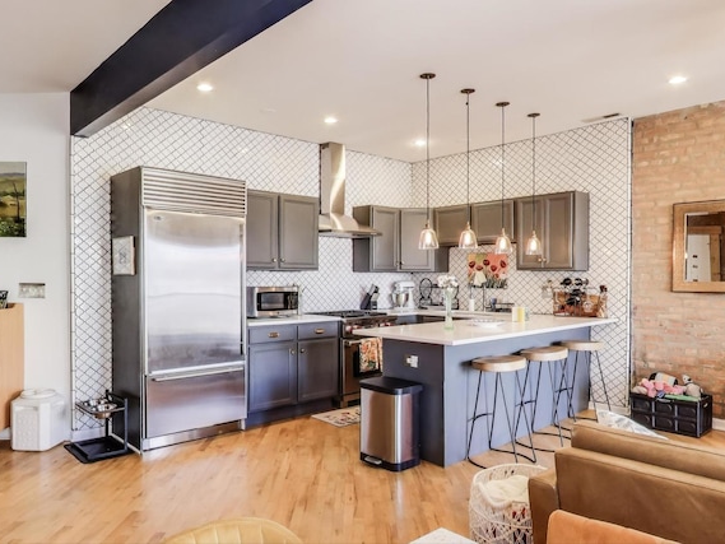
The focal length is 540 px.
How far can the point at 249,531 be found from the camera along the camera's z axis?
1395 mm

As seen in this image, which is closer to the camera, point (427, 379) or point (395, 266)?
point (427, 379)

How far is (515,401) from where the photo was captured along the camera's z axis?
4.73m

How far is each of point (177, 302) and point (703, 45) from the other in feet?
14.2

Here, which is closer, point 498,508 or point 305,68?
point 498,508

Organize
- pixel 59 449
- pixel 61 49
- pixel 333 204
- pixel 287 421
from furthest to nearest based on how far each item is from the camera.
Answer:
1. pixel 333 204
2. pixel 287 421
3. pixel 59 449
4. pixel 61 49

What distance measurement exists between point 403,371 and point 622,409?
2645mm

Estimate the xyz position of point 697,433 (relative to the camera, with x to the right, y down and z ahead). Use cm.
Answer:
(292, 141, 477)

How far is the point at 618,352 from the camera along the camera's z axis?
558 centimetres

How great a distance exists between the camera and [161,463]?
4.08 meters

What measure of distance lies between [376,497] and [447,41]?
119 inches

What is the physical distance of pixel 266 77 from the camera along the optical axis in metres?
4.23

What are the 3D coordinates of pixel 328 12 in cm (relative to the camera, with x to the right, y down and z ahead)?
(-20, -153, 317)

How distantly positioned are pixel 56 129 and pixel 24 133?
27 cm

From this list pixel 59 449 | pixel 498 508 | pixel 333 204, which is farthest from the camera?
pixel 333 204

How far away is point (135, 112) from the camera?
4925 mm

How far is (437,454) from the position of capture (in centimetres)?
406

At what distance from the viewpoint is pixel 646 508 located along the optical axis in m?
1.92

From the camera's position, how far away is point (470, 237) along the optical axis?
4.62 meters

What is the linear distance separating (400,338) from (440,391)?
49 centimetres

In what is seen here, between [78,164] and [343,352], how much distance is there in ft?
10.1

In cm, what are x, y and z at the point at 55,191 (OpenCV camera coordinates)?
(-266, -69, 460)

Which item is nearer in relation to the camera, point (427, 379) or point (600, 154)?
point (427, 379)
